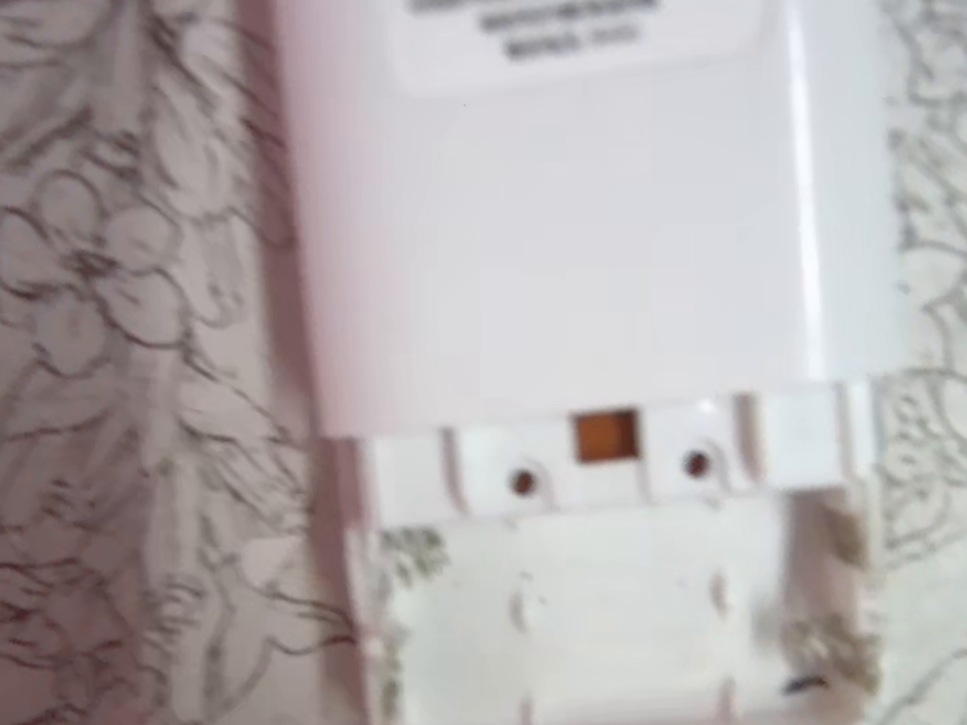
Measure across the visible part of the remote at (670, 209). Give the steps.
Physical size ≈ 5.3 cm
Endpoints: (297, 224), (889, 201)
Size in the image = √((889 - 297)² + (224 - 201)²) = 592 px
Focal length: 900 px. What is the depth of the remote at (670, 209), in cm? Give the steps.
Distance = focal length × physical size / size in the image = 900 × 5.3 / 592 = 8.1 cm
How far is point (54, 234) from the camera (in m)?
0.101
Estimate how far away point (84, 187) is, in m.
0.100
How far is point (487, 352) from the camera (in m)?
0.082
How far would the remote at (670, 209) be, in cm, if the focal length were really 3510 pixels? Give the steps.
Distance = focal length × physical size / size in the image = 3510 × 5.3 / 592 = 31.4 cm
